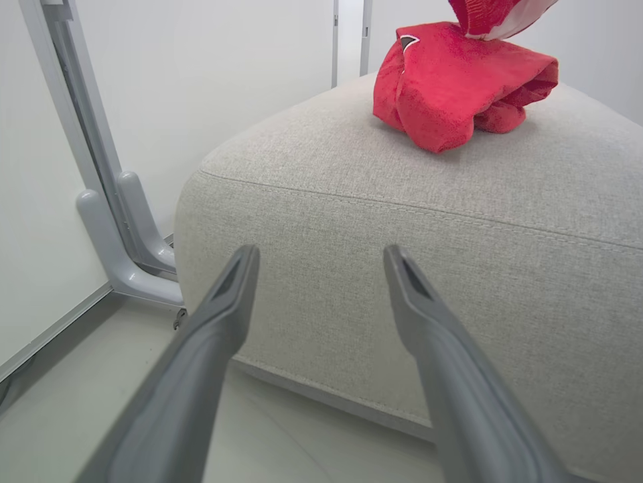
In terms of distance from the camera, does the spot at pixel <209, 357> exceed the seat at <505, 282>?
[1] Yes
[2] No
[2] No
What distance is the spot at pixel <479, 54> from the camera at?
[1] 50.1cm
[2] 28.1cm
[2] 28.1cm
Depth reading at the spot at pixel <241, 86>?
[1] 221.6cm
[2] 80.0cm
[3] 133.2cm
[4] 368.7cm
[2] 80.0cm
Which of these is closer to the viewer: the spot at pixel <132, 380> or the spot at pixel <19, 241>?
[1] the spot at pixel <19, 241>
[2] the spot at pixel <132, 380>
[1] the spot at pixel <19, 241>
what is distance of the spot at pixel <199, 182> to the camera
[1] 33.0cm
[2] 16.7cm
[1] 33.0cm
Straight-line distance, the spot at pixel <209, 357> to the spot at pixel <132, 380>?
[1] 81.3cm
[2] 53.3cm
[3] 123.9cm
[2] 53.3cm
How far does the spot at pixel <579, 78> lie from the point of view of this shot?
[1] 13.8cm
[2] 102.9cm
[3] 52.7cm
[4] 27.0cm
[2] 102.9cm
